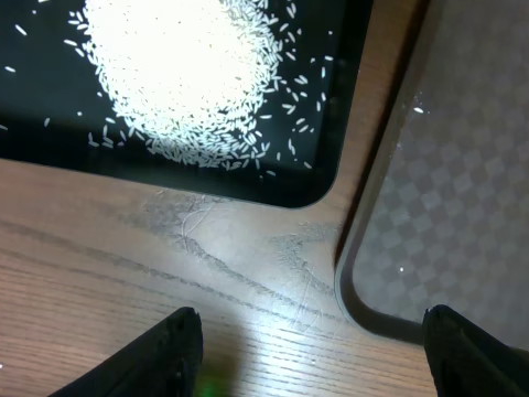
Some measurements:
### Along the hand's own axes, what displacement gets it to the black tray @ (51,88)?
left: 0.159m; up: 0.037m; forward: 0.155m

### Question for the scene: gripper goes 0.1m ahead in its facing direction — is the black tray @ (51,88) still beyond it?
yes

